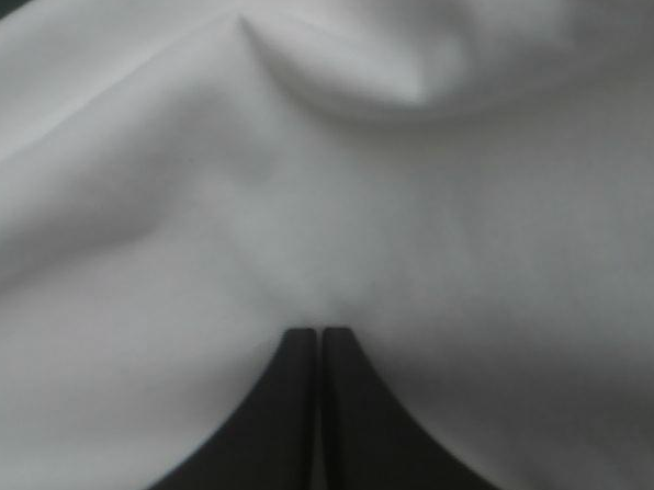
The spot at pixel x=198, y=29 and the spot at pixel x=201, y=470 differ in depth, and the closer of them is the spot at pixel x=201, y=470.
The distance from the camera to the spot at pixel x=518, y=365 is 124 millimeters.
Along the camera's viewing axis, the spot at pixel x=239, y=355 is 125 millimeters out.
